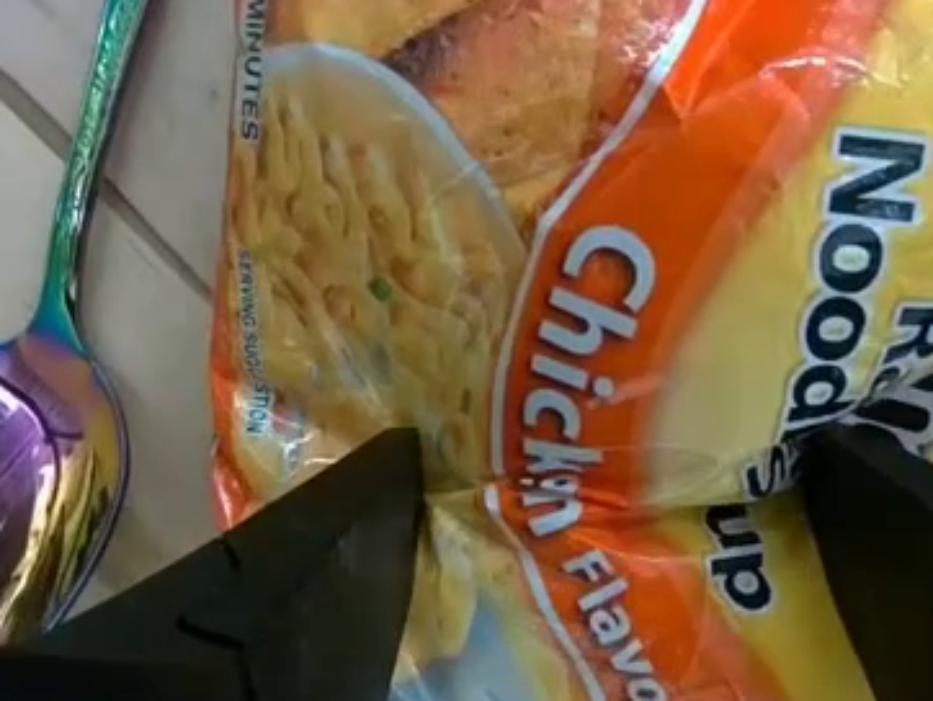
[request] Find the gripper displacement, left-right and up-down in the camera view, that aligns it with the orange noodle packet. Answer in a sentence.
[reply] Go 0.2 centimeters right and 4.5 centimeters up.
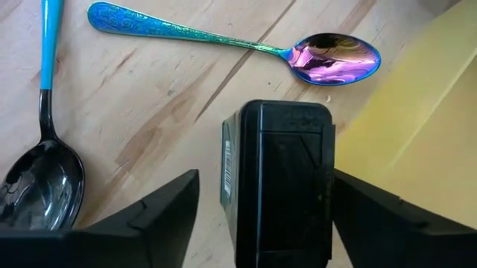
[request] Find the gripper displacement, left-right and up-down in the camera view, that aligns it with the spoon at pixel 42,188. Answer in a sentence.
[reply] Go 11.2 centimeters left and 1.2 centimeters down.
